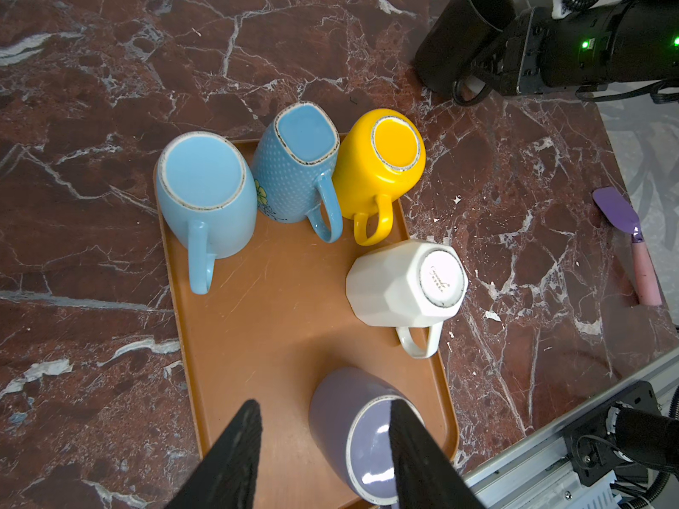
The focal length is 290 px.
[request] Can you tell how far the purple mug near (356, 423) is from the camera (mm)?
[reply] 224
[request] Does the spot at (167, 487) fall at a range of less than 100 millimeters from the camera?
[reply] no
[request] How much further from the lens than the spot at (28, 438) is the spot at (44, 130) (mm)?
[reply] 37
